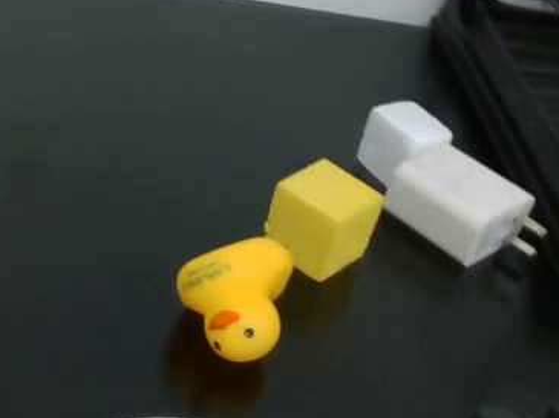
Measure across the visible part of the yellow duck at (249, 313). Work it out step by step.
True span ≈ 4.7 cm
Endpoints: (223, 246), (266, 353)
Span in the image = √((266 - 223)² + (353 - 246)²) = 115 px
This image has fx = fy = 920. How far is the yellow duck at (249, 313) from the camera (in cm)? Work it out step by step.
Depth = focal length · true span / span in the image = 920 · 4.7 / 115 = 37.6 cm
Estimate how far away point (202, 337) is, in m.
0.38
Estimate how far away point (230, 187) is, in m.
0.47
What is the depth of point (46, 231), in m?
0.42
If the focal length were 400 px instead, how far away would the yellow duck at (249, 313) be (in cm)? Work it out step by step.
Depth = focal length · true span / span in the image = 400 · 4.7 / 115 = 16.3 cm
